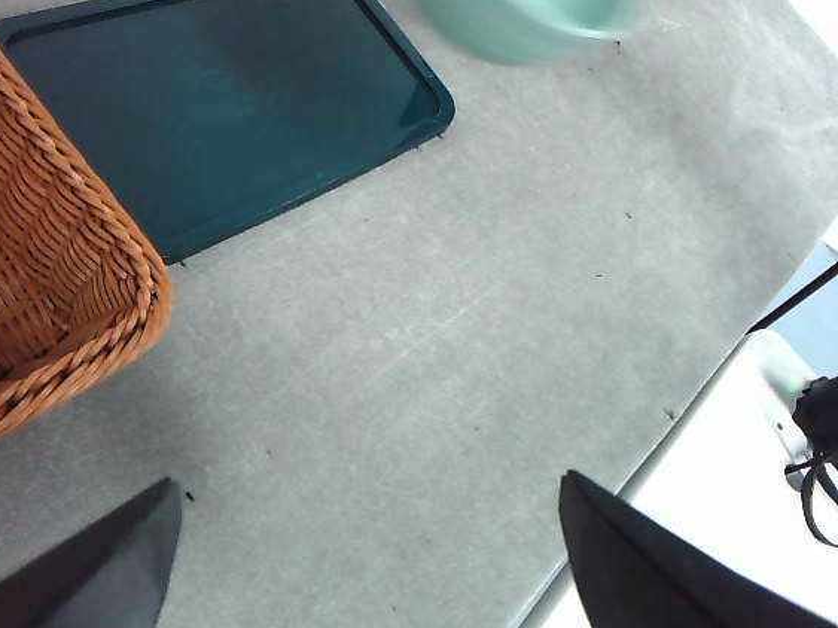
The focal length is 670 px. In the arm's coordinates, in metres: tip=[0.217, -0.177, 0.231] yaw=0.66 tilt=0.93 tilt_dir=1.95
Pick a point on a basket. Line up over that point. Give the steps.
Basket: at (52, 289)
Spot straight below the gripper: (209, 626)
Offset right in the image ≈ -0.091 m
Offset up in the image ≈ 0.137 m
Image right, in the arm's axes = (cos(yaw), sin(yaw)) = (cos(0.66), sin(0.66)) = (0.790, 0.613)
Image up, in the arm's axes = (-sin(yaw), cos(yaw)) = (-0.613, 0.790)
Move = offset right * image right + offset up * image up = -0.091 * (0.790, 0.613) + 0.137 * (-0.613, 0.790) = (-0.156, 0.052) m
Goal = tip + move = (0.217, -0.177) + (-0.156, 0.052) = (0.061, -0.125) m
Length of the move = sqrt((-0.156)^2 + 0.052^2) = 0.164 m
Already lined up (within 0.02 m)? 0.164 >= 0.02, so no
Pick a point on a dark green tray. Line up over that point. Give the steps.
Dark green tray: at (224, 98)
Spot straight below the gripper: (209, 626)
Offset right in the image ≈ -0.029 m (measured in the arm's xy plane; from this camera angle, the point appears right of the landing spot)
Offset up in the image ≈ 0.290 m
Image right, in the arm's axes = (cos(yaw), sin(yaw)) = (cos(0.66), sin(0.66)) = (0.790, 0.613)
Image up, in the arm's axes = (-sin(yaw), cos(yaw)) = (-0.613, 0.790)
Move = offset right * image right + offset up * image up = -0.029 * (0.790, 0.613) + 0.290 * (-0.613, 0.790) = (-0.201, 0.211) m
Goal = tip + move = (0.217, -0.177) + (-0.201, 0.211) = (0.016, 0.034) m
Length of the move = sqrt((-0.201)^2 + 0.211^2) = 0.291 m
Already lined up (within 0.02 m)? 0.291 >= 0.02, so no
